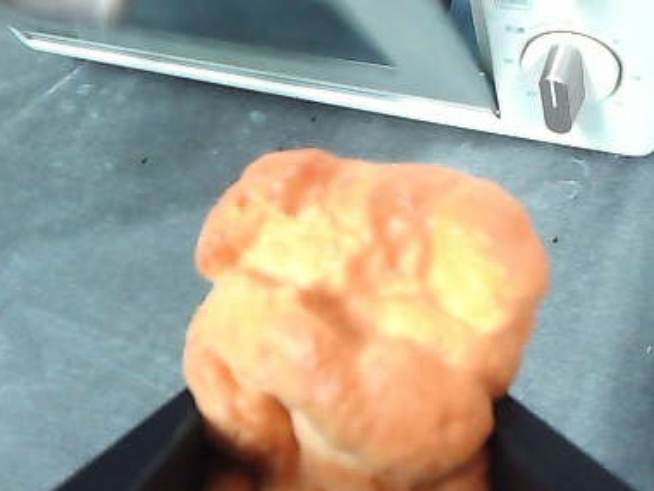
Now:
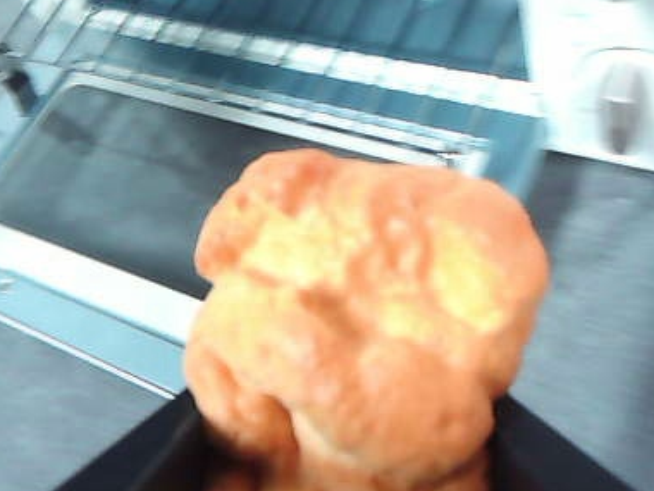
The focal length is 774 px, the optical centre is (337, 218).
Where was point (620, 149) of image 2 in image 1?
[564, 128]
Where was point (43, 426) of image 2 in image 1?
[17, 422]
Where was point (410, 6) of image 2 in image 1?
hidden
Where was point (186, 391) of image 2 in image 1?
on the gripper
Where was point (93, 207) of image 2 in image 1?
[63, 209]
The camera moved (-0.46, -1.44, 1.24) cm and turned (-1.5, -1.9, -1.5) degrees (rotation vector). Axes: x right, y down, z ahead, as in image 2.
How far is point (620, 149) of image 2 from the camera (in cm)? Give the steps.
Same point in image 1: (564, 128)
Lens distortion: small
Corrected for the turn = (564, 128) rotated by (1.5, 1.9, 1.5) degrees = (596, 113)
Shift in y = 113 - 149 = -36 px
Pixels from centre = 113 - 218 = -105 px
Depth = (focal length * move down - pixels from centre * move ahead) / shift = (774 * (-1.44) - (-105) * 1.24) / (-36) = (-1114.56 - (-130.2)) / (-36) = -984.36 / (-36) = 27.3 cm
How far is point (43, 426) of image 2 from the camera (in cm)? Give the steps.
Same point in image 1: (17, 422)
Lens distortion: small
Corrected for the turn = (17, 422) rotated by (1.5, 1.9, 1.5) degrees = (44, 390)
Shift in y = 390 - 426 = -36 px
Pixels from centre = 390 - 218 = 172 px
Depth = (focal length * move down - pixels from centre * move ahead) / shift = (774 * (-1.44) - 172 * 1.24) / (-36) = (-1114.56 - 213.28) / (-36) = -1327.84 / (-36) = 36.9 cm
